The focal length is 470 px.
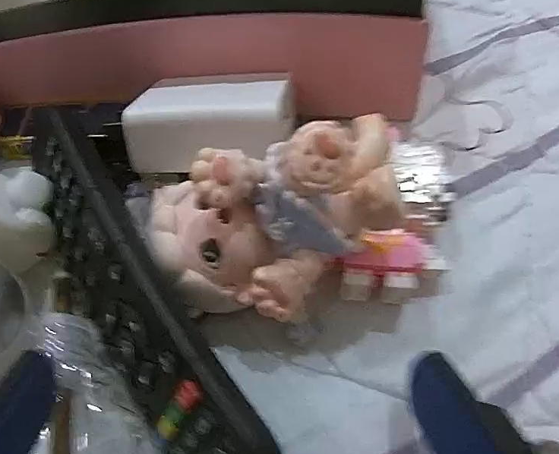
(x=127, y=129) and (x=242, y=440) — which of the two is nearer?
(x=242, y=440)

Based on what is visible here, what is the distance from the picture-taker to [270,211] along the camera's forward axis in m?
0.114

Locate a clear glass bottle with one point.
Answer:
(88, 432)

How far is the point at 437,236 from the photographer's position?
0.151 meters

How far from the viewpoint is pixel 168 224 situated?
0.415 ft

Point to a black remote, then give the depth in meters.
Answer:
[156, 318], 0.107 meters

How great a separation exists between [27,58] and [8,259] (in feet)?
0.276

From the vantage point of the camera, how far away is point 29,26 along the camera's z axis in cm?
14.7

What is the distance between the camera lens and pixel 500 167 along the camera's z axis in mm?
164

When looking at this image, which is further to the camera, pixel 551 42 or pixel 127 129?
pixel 551 42

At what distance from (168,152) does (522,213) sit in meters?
0.125

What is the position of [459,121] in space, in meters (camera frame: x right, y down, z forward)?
(0.073, -0.042, 0.176)

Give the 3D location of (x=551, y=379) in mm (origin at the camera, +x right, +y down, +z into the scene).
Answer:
(86, 47, 123)

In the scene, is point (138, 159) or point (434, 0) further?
point (434, 0)

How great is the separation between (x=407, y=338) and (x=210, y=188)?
0.073 metres

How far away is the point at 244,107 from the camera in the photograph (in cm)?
13.6

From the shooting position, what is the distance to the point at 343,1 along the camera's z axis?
0.450 feet

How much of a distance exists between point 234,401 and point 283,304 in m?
0.032

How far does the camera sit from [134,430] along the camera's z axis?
12.3 centimetres
